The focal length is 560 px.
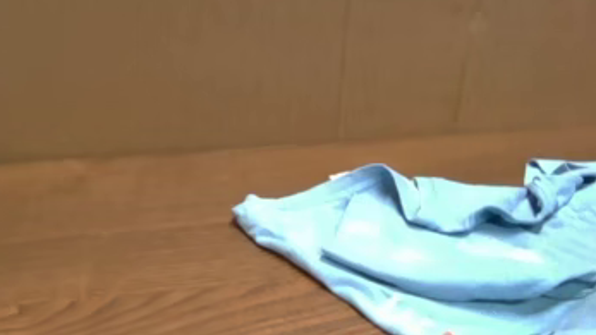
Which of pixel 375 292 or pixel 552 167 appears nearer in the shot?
pixel 375 292

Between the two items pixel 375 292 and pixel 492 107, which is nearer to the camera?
pixel 375 292

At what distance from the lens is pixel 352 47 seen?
24.12 inches

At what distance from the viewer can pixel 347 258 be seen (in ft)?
1.386

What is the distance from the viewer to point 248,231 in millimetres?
465

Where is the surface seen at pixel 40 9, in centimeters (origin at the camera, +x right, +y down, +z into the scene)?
(-24.5, -15.1, 51.7)

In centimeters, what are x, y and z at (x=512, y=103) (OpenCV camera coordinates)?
(24.7, -7.2, 69.2)

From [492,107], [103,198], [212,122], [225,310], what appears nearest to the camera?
[225,310]

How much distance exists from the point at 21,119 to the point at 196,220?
9.22 inches

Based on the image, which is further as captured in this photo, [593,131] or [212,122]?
[593,131]

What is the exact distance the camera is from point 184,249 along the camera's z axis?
17.14 inches

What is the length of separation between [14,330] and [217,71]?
0.337m

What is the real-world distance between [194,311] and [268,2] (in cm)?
33.2

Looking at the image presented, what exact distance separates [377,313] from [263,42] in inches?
12.61

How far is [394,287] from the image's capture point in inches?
15.87

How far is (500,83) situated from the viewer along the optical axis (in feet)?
2.222

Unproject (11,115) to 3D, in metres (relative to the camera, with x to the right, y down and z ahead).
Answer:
(-0.297, -0.054, 0.551)

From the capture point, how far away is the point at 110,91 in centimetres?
56.6

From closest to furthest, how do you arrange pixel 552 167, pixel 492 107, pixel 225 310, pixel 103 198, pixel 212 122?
pixel 225 310 → pixel 103 198 → pixel 552 167 → pixel 212 122 → pixel 492 107

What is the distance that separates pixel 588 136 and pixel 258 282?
48.5 cm

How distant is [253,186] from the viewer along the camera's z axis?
1.778ft

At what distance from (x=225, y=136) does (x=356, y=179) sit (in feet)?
0.560

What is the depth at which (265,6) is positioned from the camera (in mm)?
571
